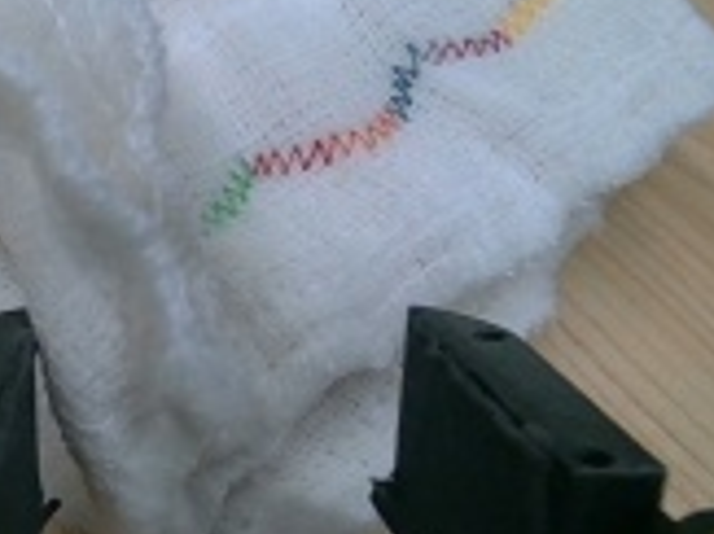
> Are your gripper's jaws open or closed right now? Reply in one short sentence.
The gripper is open.
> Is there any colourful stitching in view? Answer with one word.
Yes
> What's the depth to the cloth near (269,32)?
5.4 inches.
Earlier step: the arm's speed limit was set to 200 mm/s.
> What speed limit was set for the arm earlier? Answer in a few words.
200 mm/s
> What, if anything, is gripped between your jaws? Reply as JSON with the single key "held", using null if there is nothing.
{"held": null}
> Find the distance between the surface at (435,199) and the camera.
5.3 inches.
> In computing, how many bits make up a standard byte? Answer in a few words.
Eight bits
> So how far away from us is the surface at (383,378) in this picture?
4.6 inches.
